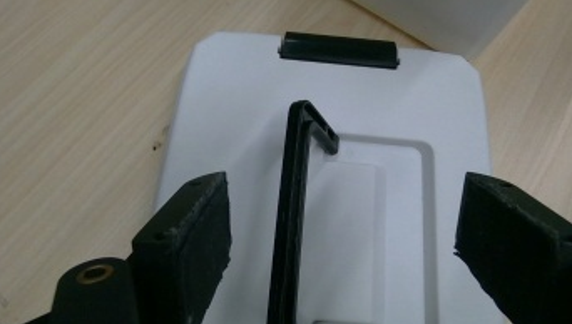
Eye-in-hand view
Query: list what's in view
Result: A pale lid with black fittings, a light wood-grain surface, part of a pale object at the top, and dark gripper fingers.
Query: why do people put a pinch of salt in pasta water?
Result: To season the pasta
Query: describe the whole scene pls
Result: A pale plastic lid with rounded corners lies on a light wood-look surface, with a black handle standing up from it and a black clip at its far edge. Dark gripper fingers come in from the left and right, on either side of the handle. Part of another pale object shows at the top of the frame.
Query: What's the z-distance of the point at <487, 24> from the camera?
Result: 19.8 centimeters
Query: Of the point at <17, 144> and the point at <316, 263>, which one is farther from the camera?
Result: the point at <17, 144>
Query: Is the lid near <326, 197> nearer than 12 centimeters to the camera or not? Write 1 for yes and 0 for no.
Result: 0
